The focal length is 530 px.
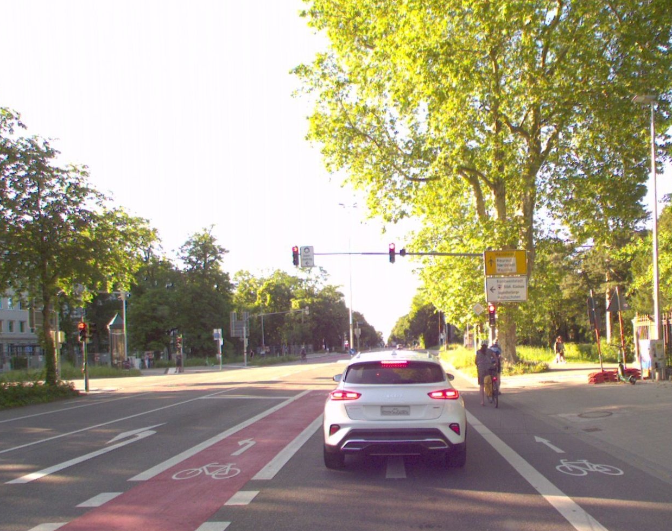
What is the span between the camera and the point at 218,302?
67282 mm

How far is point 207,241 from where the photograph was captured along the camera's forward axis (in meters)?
65.9

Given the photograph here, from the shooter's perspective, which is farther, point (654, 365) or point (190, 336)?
point (190, 336)

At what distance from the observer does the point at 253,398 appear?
53.4 feet

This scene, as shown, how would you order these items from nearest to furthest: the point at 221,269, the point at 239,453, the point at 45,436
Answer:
the point at 239,453 → the point at 45,436 → the point at 221,269

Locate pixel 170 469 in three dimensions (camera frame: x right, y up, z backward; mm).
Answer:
(-2117, -2613, -6798)

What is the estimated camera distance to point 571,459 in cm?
659

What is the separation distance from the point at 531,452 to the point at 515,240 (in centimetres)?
1859

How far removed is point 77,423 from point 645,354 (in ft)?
50.9

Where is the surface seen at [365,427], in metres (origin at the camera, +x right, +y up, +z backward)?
(0.36, -1.89, -6.06)

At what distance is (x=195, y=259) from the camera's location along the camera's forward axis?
66959 mm

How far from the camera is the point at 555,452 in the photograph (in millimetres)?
6973

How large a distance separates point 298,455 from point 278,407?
6.36 m

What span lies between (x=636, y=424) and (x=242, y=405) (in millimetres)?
9782

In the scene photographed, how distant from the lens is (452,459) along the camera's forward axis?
6221mm

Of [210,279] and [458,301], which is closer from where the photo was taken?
[458,301]

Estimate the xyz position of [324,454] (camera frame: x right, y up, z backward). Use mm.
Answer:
(-152, -2690, -7373)

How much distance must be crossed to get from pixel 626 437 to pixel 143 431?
858 cm

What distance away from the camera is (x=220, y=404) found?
573 inches

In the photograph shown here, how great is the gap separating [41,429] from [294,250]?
532 inches

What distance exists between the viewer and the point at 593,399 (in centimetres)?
1209

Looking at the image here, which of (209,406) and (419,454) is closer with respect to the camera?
(419,454)

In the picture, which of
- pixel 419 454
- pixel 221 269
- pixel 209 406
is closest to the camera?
pixel 419 454
